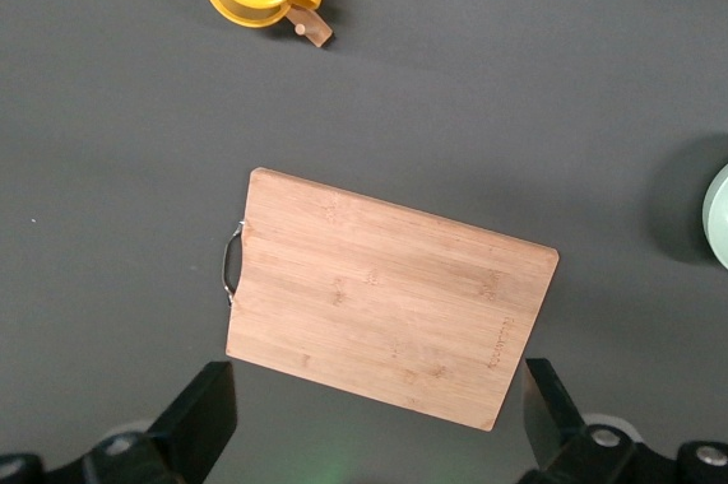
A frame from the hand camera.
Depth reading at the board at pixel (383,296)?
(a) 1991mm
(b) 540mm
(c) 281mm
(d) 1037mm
(b) 540mm
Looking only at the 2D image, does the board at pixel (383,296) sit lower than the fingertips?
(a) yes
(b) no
(b) no
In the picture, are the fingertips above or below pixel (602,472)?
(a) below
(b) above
(b) above
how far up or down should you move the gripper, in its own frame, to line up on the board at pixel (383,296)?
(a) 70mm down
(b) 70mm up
(a) 70mm down
